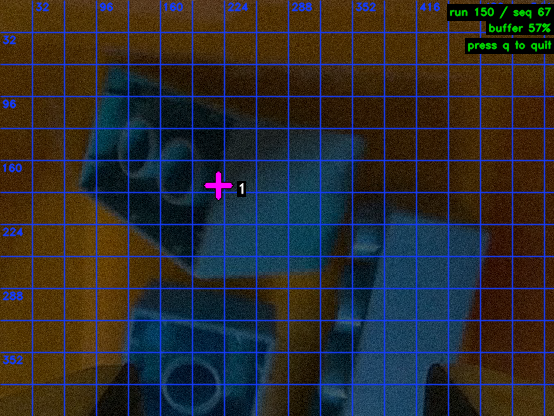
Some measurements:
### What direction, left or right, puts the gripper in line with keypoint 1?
Left.

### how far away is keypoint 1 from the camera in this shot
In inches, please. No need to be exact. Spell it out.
Five inches.

